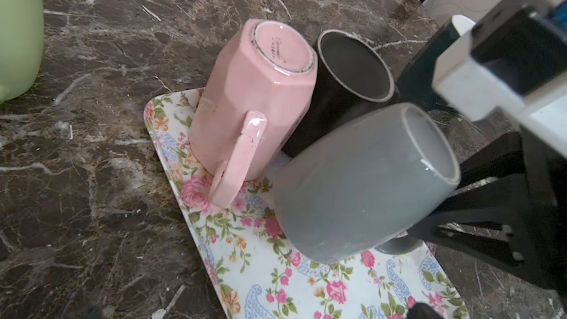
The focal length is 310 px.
Going by the photo, to move the black mug at pixel (354, 89) to where the pink mug at pixel (254, 103) is, would you go right or left?
Answer: left
Compared to the pink mug at pixel (254, 103), is the small grey mug at pixel (373, 177) more to the left or to the right in this photo?
Answer: right
Does the pink mug at pixel (254, 103) span more than 200 millimetres in width?
Answer: No.
